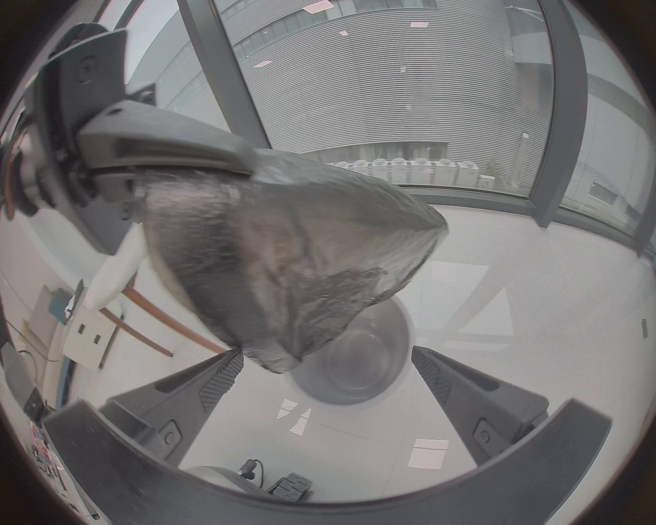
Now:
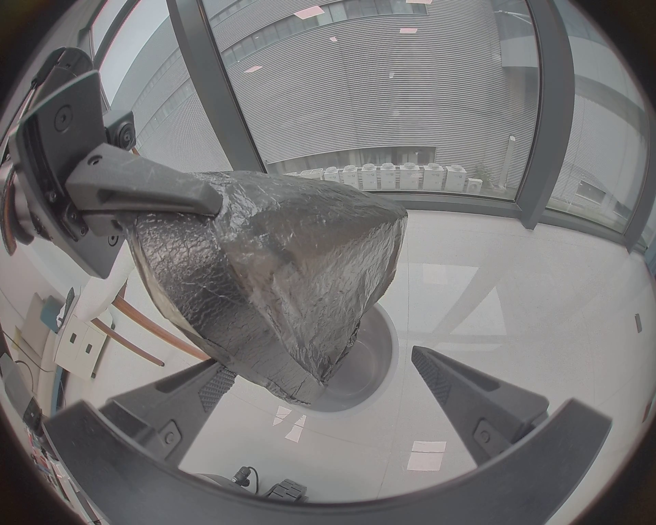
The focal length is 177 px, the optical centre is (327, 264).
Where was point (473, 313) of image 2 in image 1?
[483, 312]
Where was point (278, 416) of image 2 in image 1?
[284, 408]
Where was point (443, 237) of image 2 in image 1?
[454, 233]
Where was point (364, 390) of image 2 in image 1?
[371, 385]
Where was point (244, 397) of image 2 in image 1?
[250, 388]
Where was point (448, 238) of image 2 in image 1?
[459, 235]
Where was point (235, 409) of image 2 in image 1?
[241, 401]
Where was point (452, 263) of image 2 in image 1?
[463, 260]
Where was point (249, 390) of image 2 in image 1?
[256, 381]
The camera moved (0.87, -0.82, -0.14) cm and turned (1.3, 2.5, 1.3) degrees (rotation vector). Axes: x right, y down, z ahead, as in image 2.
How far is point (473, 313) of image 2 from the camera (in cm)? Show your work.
Same point in image 1: (483, 312)
Lens distortion: too large to triangulate
Estimated depth ≈ 44.7 cm
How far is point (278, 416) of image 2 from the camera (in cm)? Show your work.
Same point in image 1: (284, 408)
Lens distortion: too large to triangulate
Estimated depth ≈ 39.8 cm
